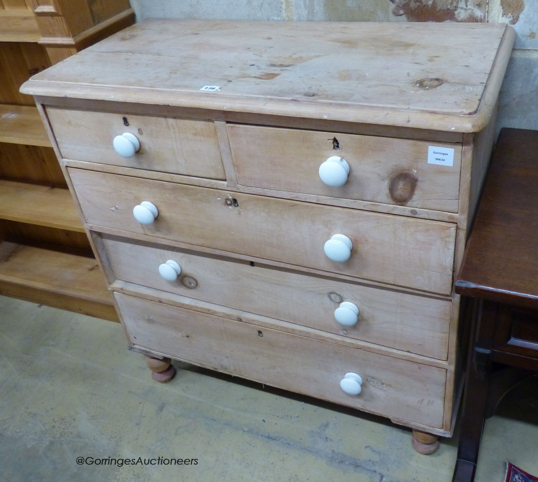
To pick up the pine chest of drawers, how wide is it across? 1.02 m
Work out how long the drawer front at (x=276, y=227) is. 0.83 m
